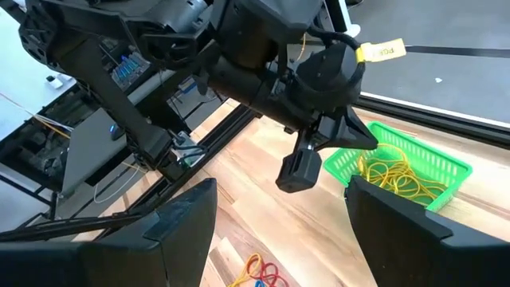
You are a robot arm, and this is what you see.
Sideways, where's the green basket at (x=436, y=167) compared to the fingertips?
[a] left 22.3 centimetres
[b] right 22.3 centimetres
b
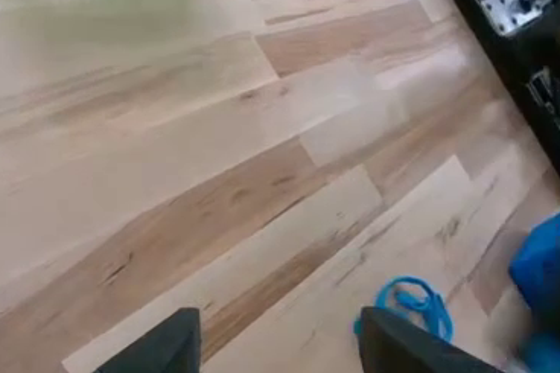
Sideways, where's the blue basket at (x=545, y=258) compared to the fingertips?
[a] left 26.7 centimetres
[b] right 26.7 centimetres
b
